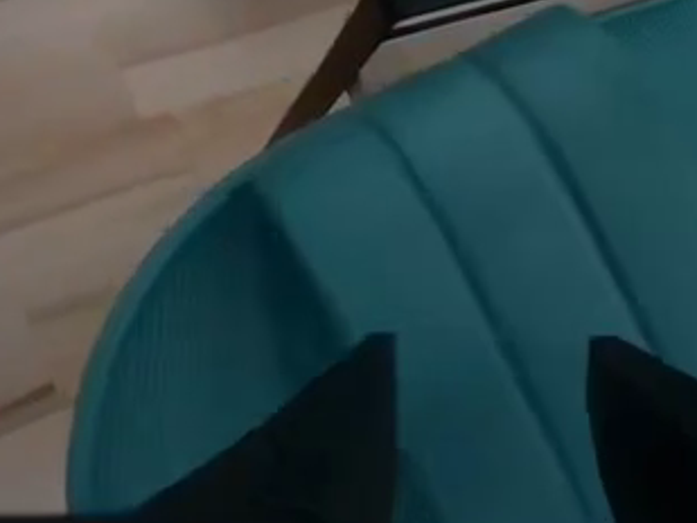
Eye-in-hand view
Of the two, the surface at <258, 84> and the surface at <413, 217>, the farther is the surface at <258, 84>.
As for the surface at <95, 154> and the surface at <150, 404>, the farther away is the surface at <95, 154>.
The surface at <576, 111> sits 5.1 inches from the camera.
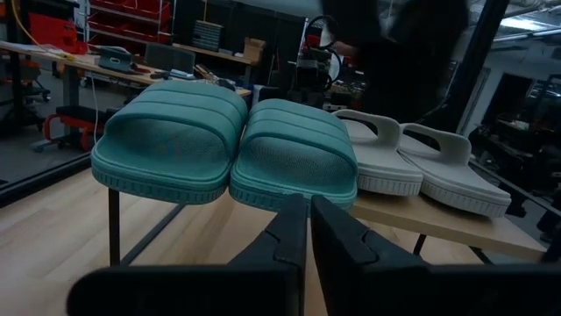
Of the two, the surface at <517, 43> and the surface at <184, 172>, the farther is the surface at <517, 43>.
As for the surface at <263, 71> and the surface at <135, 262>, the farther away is the surface at <263, 71>.
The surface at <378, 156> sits 12.0 inches from the camera.
